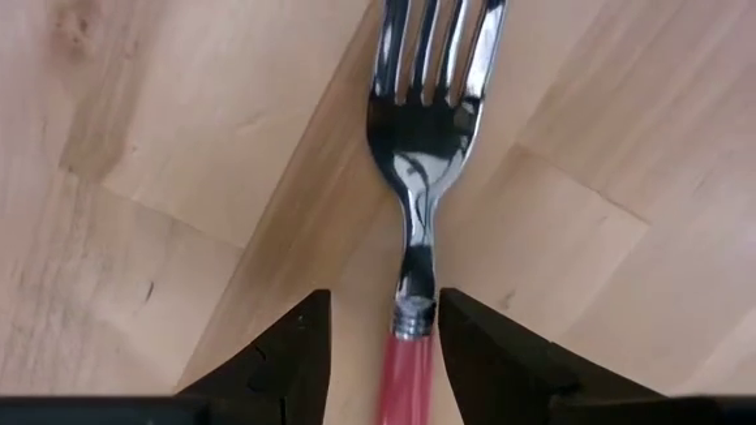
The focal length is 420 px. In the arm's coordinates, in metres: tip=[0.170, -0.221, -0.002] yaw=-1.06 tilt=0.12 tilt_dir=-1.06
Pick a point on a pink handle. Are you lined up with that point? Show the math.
Pink handle: pixel (403, 393)
Spot straight below the gripper: (375, 297)
Offset right in the picture ≈ 0.007 m
Offset up in the picture ≈ -0.026 m
Picture right, in the arm's axes = (cos(yaw), sin(yaw)) = (cos(-1.06), sin(-1.06)) = (0.489, -0.872)
Picture up, in the arm's axes = (-sin(yaw), cos(yaw)) = (0.872, 0.489)
Move = offset right × picture right + offset up × picture up = 0.007 × (0.489, -0.872) + (-0.026) × (0.872, 0.489) = (-0.019, -0.019) m
Goal = tip + move = (0.170, -0.221) + (-0.019, -0.019) = (0.151, -0.240) m
Length of the move = √((-0.019)² + (-0.019)²) = 0.027 m
Lined up (within 0.02 m)? 0.027 ≥ 0.02, so no
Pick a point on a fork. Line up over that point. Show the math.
Fork: pixel (424, 145)
Spot straight below the gripper: (375, 297)
Offset right in the picture ≈ 0.010 m
Offset up in the picture ≈ 0.043 m
Picture right, in the arm's axes = (cos(yaw), sin(yaw)) = (cos(-1.06), sin(-1.06)) = (0.489, -0.872)
Picture up, in the arm's axes = (-sin(yaw), cos(yaw)) = (0.872, 0.489)
Move = offset right × picture right + offset up × picture up = 0.010 × (0.489, -0.872) + 0.043 × (0.872, 0.489) = (0.042, 0.012) m
Goal = tip + move = (0.170, -0.221) + (0.042, 0.012) = (0.212, -0.209) m
Length of the move = √(0.042² + 0.012²) = 0.044 m
Lined up already (within 0.02 m)? 0.044 ≥ 0.02, so no
